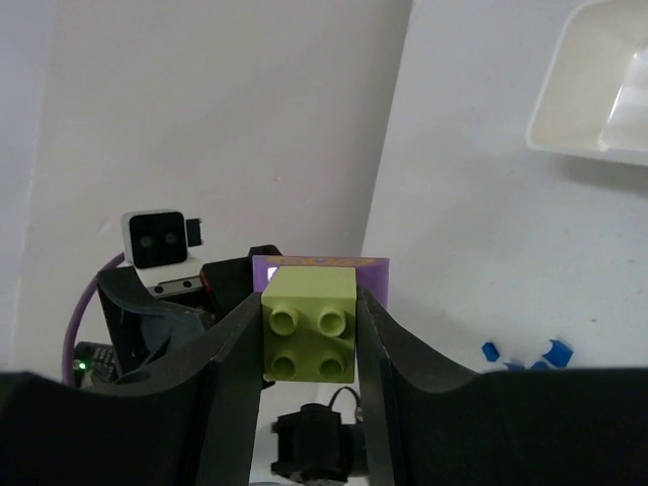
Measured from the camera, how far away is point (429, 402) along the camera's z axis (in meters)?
0.043

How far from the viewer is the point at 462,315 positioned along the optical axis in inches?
16.78

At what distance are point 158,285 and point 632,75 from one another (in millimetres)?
366

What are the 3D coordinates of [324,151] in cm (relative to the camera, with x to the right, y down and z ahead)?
(-0.3, -17.6, 74.6)

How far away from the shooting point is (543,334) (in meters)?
0.324

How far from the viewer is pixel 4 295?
0.638 m

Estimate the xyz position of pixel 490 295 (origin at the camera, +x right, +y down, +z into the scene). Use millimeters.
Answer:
(161, 48, 390)

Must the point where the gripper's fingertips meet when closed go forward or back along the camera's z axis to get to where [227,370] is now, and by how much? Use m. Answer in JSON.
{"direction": "back", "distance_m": 0.065}

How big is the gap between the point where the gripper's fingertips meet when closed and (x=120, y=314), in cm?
14.7

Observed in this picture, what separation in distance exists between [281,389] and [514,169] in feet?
2.080

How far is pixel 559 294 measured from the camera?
0.315 m

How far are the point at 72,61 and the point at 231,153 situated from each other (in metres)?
0.274

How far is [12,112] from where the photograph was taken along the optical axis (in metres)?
0.598

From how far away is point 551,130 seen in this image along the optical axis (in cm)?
28.9

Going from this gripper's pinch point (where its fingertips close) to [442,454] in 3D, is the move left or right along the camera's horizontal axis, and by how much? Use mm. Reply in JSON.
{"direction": "right", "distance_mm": 19}

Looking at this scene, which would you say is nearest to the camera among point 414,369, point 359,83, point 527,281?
point 414,369

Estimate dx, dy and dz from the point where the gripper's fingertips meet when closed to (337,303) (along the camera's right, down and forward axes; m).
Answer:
(0.009, -0.001, -0.022)

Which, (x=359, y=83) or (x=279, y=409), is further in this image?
(x=279, y=409)

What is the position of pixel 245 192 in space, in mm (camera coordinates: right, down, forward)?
(-145, -96, 723)

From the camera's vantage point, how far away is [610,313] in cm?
27.4

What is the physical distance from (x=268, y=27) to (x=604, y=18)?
554 millimetres

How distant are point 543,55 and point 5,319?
32.74 inches

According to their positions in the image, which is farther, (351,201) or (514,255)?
(351,201)

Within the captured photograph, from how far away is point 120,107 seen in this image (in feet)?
2.114

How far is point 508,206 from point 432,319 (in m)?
0.165

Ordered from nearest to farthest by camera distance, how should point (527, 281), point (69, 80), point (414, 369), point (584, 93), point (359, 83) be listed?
1. point (414, 369)
2. point (584, 93)
3. point (527, 281)
4. point (69, 80)
5. point (359, 83)

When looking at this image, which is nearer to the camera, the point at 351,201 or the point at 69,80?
the point at 69,80
